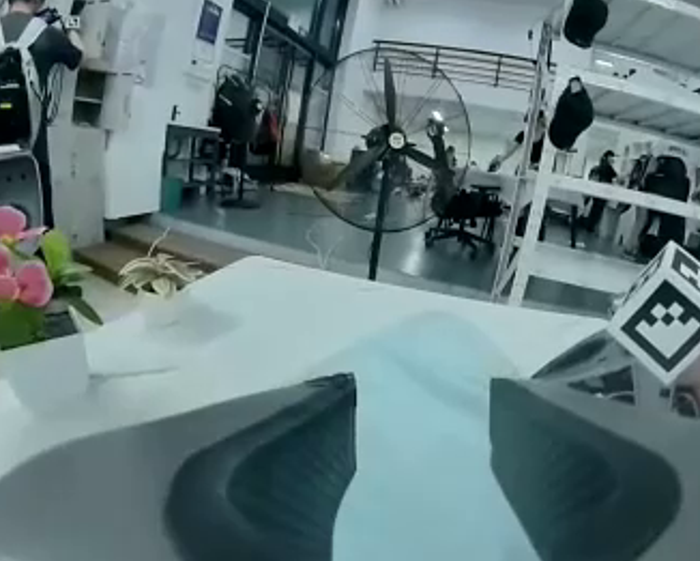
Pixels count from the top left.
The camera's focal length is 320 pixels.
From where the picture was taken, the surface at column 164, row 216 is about 265.0 cm away.
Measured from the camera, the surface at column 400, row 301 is 52.6 cm away.
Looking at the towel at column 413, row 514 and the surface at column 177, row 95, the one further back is the surface at column 177, row 95.
